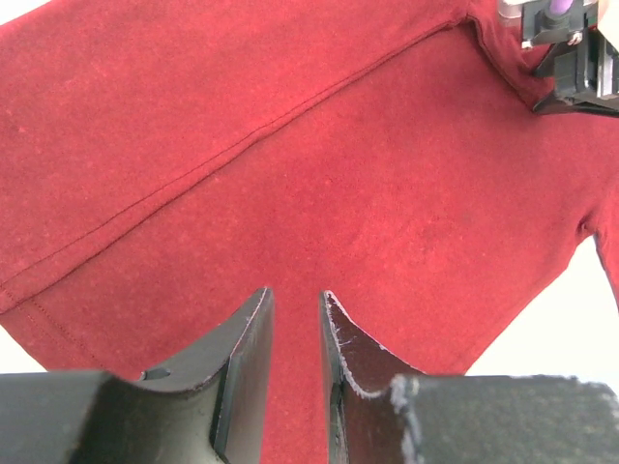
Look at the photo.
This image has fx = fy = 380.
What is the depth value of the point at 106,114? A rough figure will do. 216 mm
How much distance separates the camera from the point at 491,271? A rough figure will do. 295 mm
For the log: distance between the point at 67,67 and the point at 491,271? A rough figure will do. 316 mm
